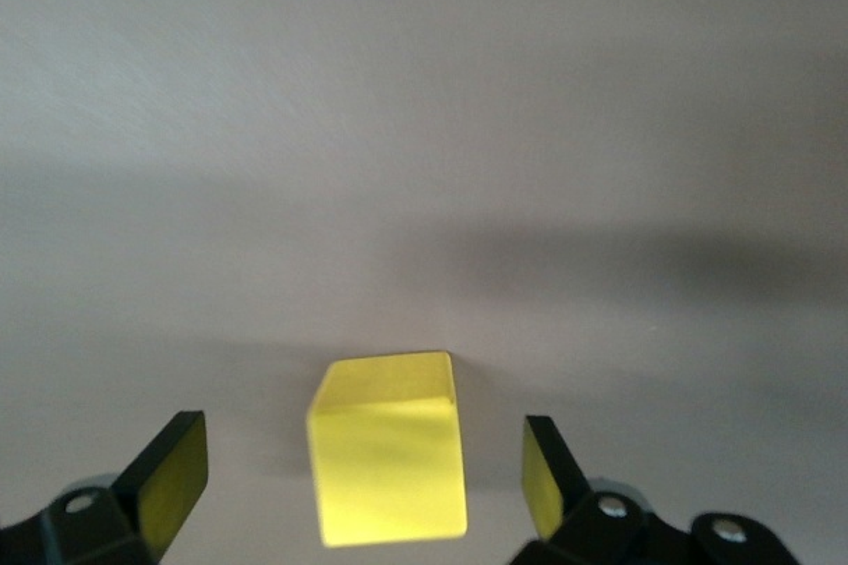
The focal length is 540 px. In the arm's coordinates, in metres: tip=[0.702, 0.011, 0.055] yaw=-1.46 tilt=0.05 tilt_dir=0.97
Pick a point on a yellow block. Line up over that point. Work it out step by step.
Yellow block: pixel (385, 468)
Spot straight below the gripper: (374, 404)
Gap right in the picture: about 0.003 m
Gap up in the picture: about -0.021 m
Picture right, in the arm's axes = (cos(yaw), sin(yaw)) = (cos(-1.46), sin(-1.46)) = (0.111, -0.994)
Picture up, in the arm's axes = (-sin(yaw), cos(yaw)) = (0.994, 0.111)
Move = gap right * picture right + gap up * picture up = 0.003 * (0.111, -0.994) + (-0.021) * (0.994, 0.111) = (-0.021, -0.005) m
New position = tip + move = (0.702, 0.011) + (-0.021, -0.005) = (0.681, 0.006) m
Distance to move = sqrt((-0.021)^2 + (-0.005)^2) = 0.022 m
Already lined up (within 0.02 m)? 0.022 >= 0.02, so no
